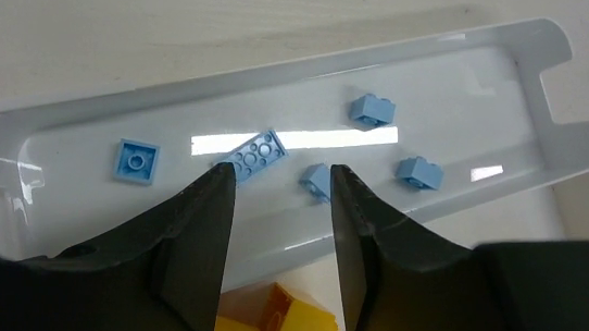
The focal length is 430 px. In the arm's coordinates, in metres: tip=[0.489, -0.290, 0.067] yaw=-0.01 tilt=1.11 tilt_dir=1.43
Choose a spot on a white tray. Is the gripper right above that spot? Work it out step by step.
White tray: at (39, 194)
Spot straight below the gripper: (264, 183)
Error right in the picture ~ -0.092 m
Error up in the picture ~ -0.007 m
Picture right, in the arm's axes = (cos(yaw), sin(yaw)) = (cos(-0.01), sin(-0.01)) = (1.000, -0.010)
Picture up, in the arm's axes = (-sin(yaw), cos(yaw)) = (0.010, 1.000)
Move = error right * picture right + error up * picture up = -0.092 * (1.000, -0.010) + (-0.007) * (0.010, 1.000) = (-0.092, -0.006) m
New position = tip + move = (0.489, -0.290) + (-0.092, -0.006) = (0.397, -0.296) m
Distance to move = sqrt((-0.092)**2 + (-0.006)**2) = 0.092 m
Lined up (within 0.02 m)? 0.092 >= 0.02, so no
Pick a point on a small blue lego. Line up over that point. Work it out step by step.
Small blue lego: at (136, 158)
Spot straight below the gripper: (264, 183)
Error right in the picture ~ -0.055 m
Error up in the picture ~ 0.008 m
Picture right, in the arm's axes = (cos(yaw), sin(yaw)) = (cos(-0.01), sin(-0.01)) = (1.000, -0.010)
Picture up, in the arm's axes = (-sin(yaw), cos(yaw)) = (0.010, 1.000)
Move = error right * picture right + error up * picture up = -0.055 * (1.000, -0.010) + 0.008 * (0.010, 1.000) = (-0.055, 0.009) m
New position = tip + move = (0.489, -0.290) + (-0.055, 0.009) = (0.434, -0.281) m
Distance to move = sqrt((-0.055)**2 + 0.009**2) = 0.056 m
Lined up before moving (within 0.02 m)? 0.056 >= 0.02, so no
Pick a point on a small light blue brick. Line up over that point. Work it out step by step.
Small light blue brick: at (315, 180)
Spot straight below the gripper: (264, 183)
Error right in the picture ~ 0.021 m
Error up in the picture ~ 0.000 m
Picture right, in the arm's axes = (cos(yaw), sin(yaw)) = (cos(-0.01), sin(-0.01)) = (1.000, -0.010)
Picture up, in the arm's axes = (-sin(yaw), cos(yaw)) = (0.010, 1.000)
Move = error right * picture right + error up * picture up = 0.021 * (1.000, -0.010) + 0.000 * (0.010, 1.000) = (0.021, 0.000) m
New position = tip + move = (0.489, -0.290) + (0.021, 0.000) = (0.510, -0.290) m
Distance to move = sqrt(0.021**2 + 0.000**2) = 0.021 m
Lined up before moving (within 0.02 m)? 0.021 >= 0.02, so no
